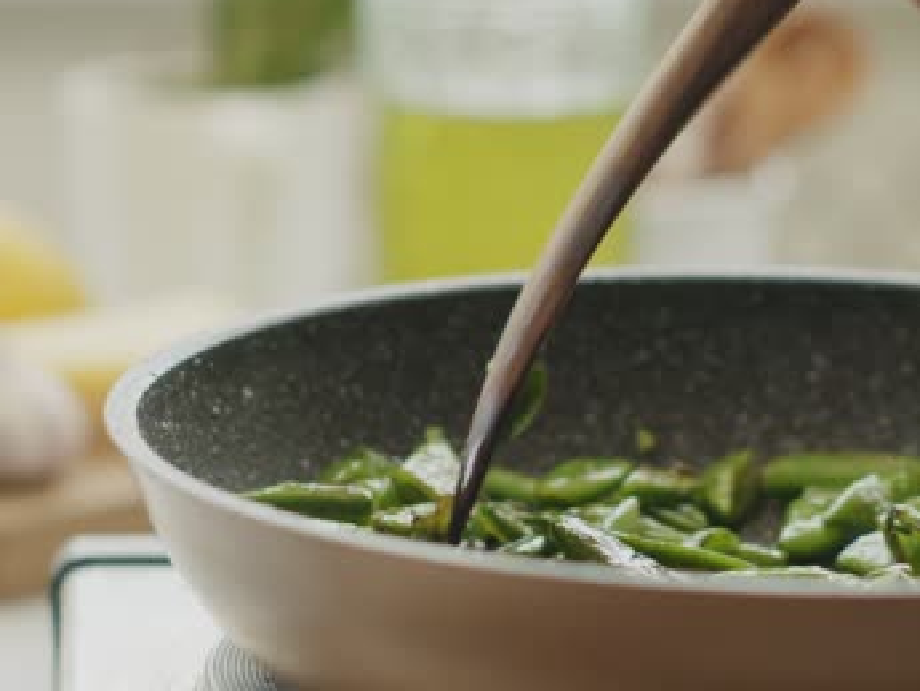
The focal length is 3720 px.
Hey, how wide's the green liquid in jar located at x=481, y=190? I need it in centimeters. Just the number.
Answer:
8.1
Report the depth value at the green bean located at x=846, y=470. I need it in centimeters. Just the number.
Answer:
96.0
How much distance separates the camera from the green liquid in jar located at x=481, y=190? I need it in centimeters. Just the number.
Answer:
142.8
